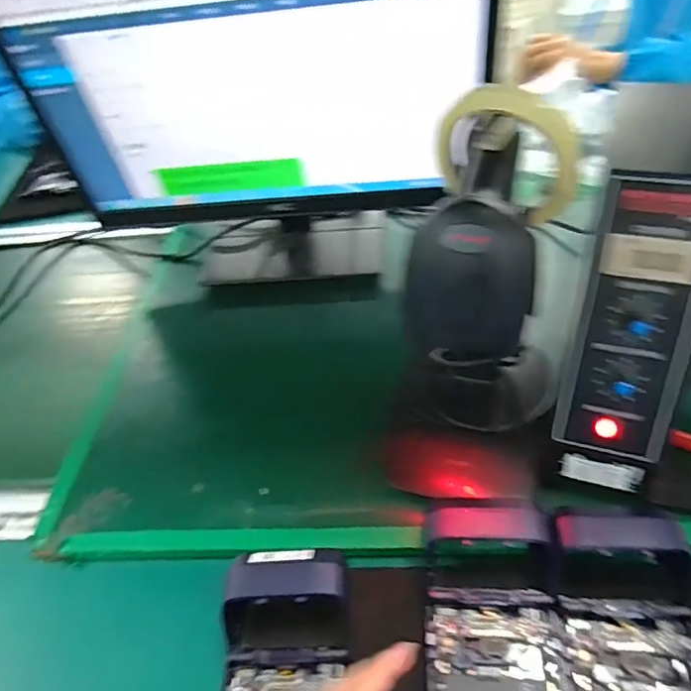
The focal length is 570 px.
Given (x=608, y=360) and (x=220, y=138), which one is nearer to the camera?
(x=608, y=360)

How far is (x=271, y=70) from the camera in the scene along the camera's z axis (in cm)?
60.7

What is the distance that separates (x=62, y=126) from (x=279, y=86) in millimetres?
223

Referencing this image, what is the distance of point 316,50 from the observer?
0.605m

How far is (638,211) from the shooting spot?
1.103ft

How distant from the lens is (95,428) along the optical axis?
523mm

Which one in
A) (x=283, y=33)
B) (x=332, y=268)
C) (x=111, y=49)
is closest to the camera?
(x=111, y=49)

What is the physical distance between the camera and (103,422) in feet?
1.734

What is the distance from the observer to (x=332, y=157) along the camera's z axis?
67.6cm

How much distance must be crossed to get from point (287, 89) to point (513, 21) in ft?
3.020

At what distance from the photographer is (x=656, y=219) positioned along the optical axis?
0.333m

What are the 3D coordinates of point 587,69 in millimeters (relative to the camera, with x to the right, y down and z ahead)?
(362, -412, 858)

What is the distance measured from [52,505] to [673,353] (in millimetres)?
481

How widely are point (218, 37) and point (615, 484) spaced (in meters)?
0.532

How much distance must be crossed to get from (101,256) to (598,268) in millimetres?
648

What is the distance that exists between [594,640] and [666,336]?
19.2 centimetres

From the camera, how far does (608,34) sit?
121.3cm

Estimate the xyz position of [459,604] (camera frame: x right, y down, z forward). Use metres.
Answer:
(0.074, 0.168, 0.368)

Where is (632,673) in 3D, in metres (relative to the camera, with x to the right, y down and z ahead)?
(0.168, 0.193, 0.331)

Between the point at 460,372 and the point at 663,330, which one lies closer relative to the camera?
the point at 663,330

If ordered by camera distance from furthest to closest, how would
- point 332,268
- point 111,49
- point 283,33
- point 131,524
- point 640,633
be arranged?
point 332,268 → point 283,33 → point 111,49 → point 131,524 → point 640,633

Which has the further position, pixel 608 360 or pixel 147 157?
pixel 147 157

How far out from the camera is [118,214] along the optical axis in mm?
659
